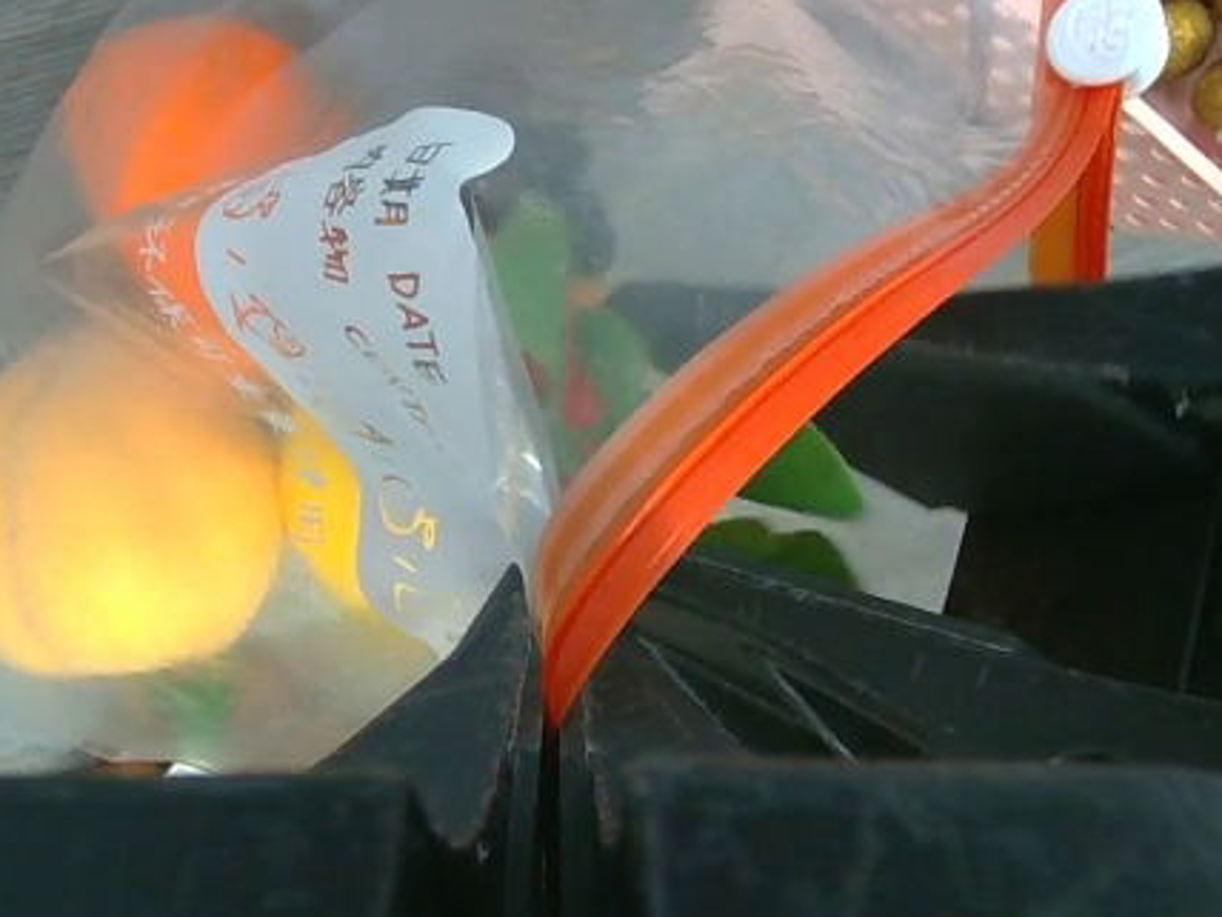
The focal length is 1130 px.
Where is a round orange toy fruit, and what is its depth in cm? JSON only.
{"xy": [181, 104], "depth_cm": 29.1}
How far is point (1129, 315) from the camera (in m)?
0.14
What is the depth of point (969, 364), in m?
0.14
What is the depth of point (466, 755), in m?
0.08
